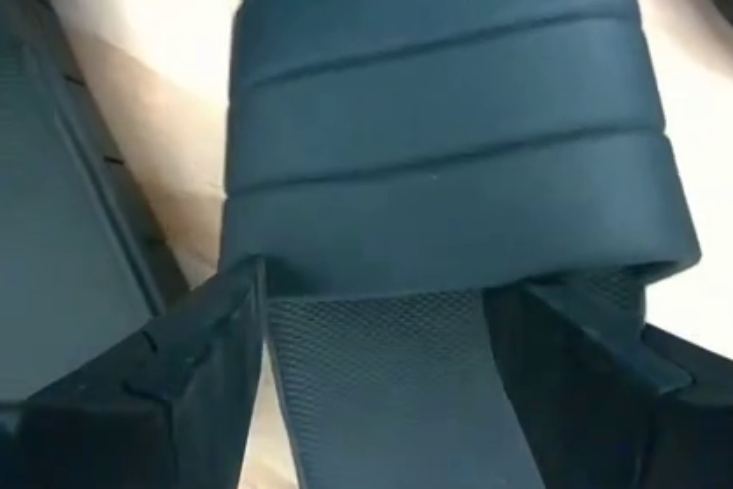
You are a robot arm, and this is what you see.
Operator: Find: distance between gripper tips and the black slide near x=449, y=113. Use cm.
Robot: 3.3 cm
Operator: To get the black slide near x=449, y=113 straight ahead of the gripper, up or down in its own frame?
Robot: up
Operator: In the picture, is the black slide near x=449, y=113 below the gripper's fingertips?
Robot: no
